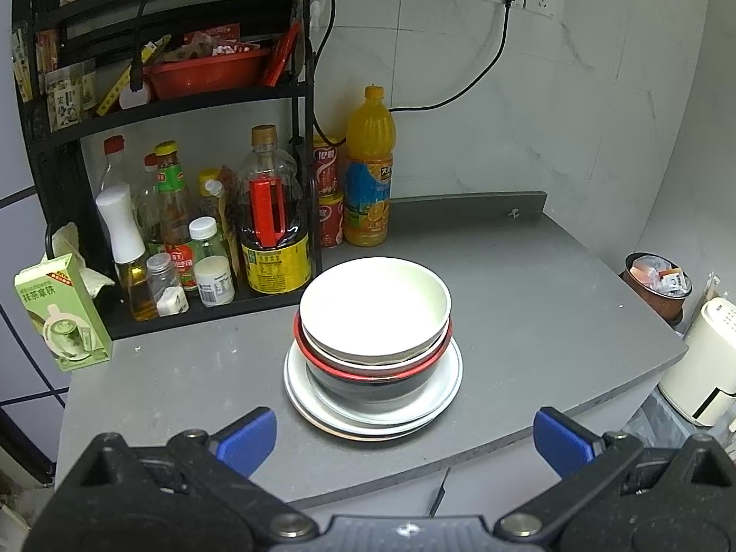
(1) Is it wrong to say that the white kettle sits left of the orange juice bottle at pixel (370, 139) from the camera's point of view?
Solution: yes
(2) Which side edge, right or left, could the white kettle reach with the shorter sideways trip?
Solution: right
